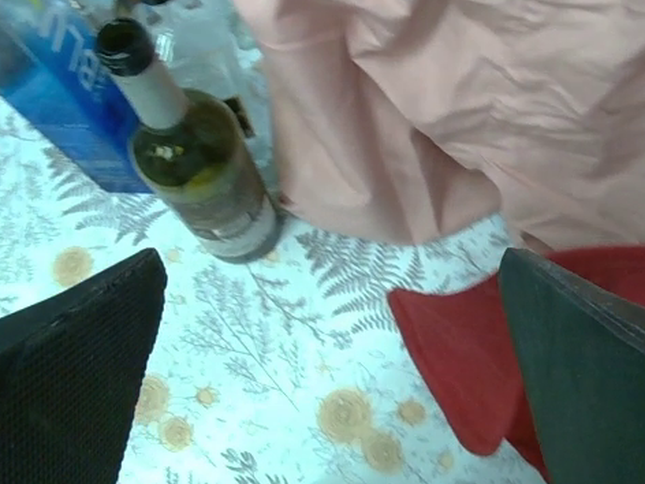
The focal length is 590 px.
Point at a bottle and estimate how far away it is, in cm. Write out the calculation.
Pixel: (189, 151)
Endpoints: (134, 163), (235, 116)
Size in pixels = √((235 - 134)² + (163 - 116)²) = 111 px
Physical size ≈ 7.3 cm
Distance = focal length × physical size / size in pixels = 590 × 7.3 / 111 = 38.8 cm
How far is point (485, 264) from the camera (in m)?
0.538
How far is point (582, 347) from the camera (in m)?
0.103
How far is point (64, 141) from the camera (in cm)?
48.2
